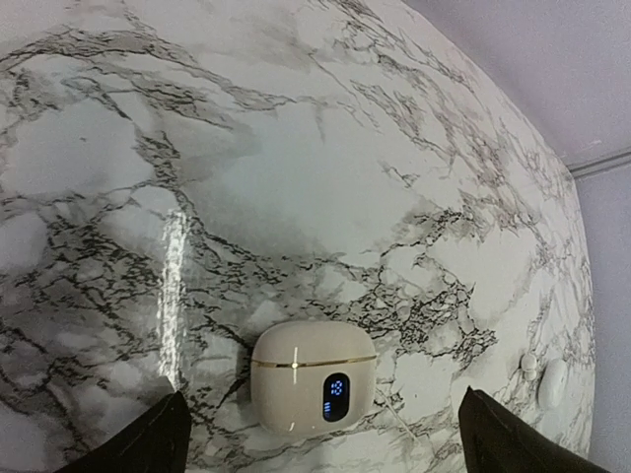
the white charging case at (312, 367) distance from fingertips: 0.02 meters
